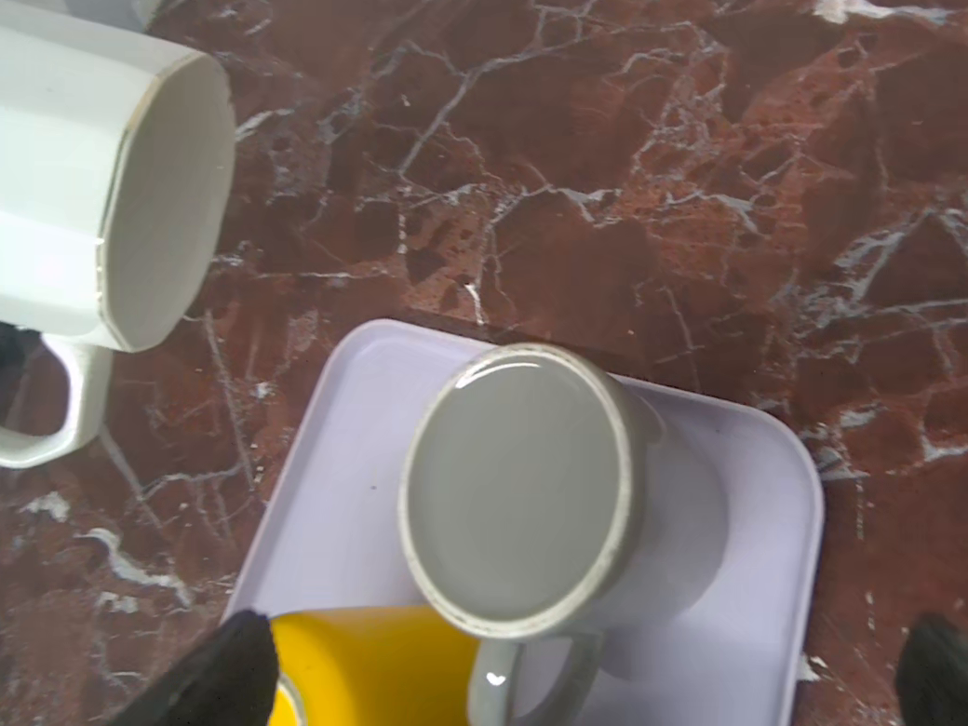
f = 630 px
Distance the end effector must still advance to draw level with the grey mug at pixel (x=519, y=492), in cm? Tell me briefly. 7.3 cm ahead.
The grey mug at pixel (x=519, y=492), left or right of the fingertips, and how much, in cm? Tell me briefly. Looks like 1.4 cm left.
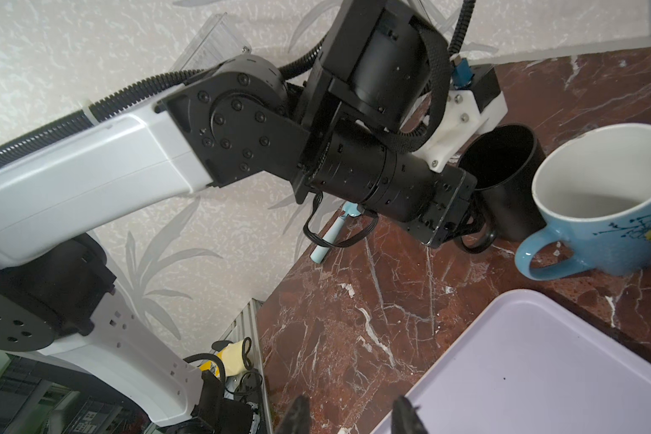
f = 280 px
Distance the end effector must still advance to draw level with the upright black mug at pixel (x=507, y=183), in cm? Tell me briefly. 20.1 cm ahead.
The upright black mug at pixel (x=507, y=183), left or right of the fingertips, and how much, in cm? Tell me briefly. Looks like 15.7 cm right.
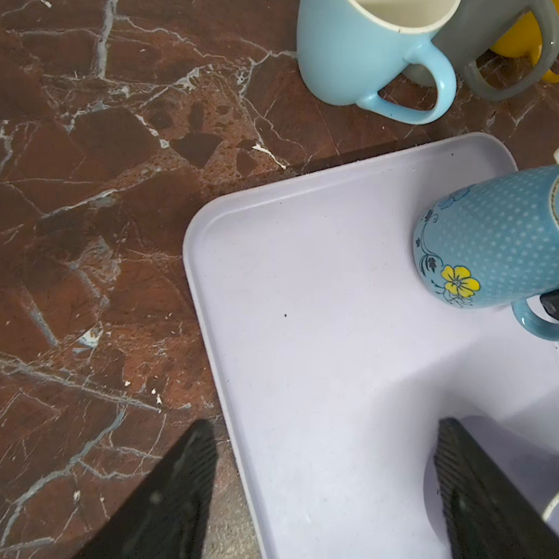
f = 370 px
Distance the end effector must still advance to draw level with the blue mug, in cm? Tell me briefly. 12.5 cm ahead.
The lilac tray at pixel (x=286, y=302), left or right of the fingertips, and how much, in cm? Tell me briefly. Looks like 2.4 cm left.
